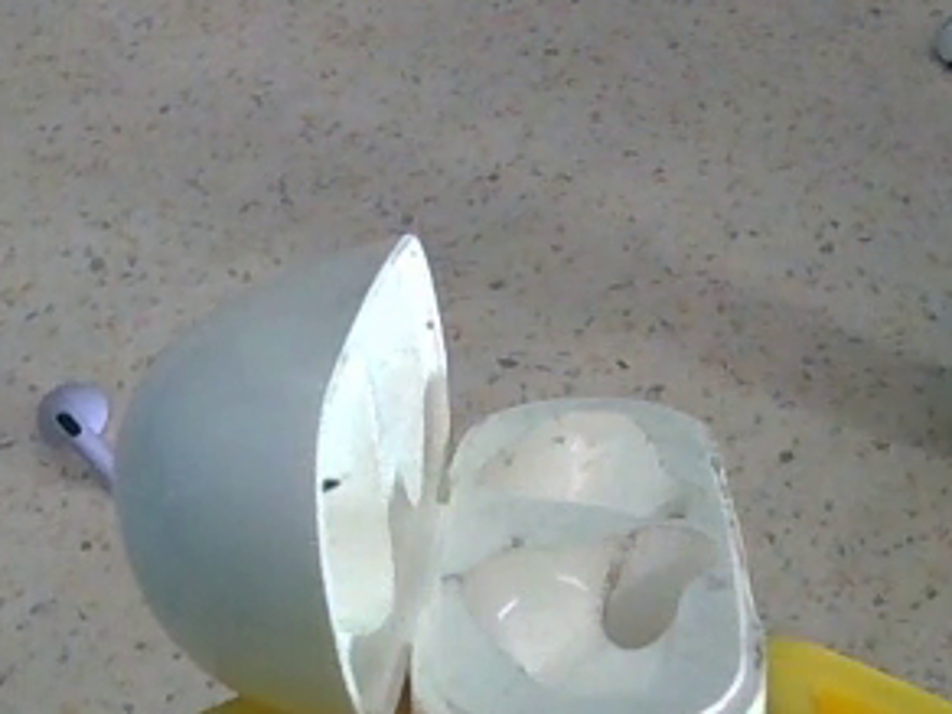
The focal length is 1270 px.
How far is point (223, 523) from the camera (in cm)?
6.4
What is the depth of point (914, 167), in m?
0.381
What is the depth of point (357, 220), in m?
0.361
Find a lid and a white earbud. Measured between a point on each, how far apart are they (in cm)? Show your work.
Lid: at (285, 438), depth: about 6.5 cm
White earbud: at (73, 415), depth: about 30.1 cm
Difference across the image: about 10.9 cm
Depth difference = 30.1 - 6.5 = 23.6 cm
Distance = sqrt(difference across the image^2 + depth difference^2) = sqrt(10.9^2 + 23.6^2) = 26.0 cm
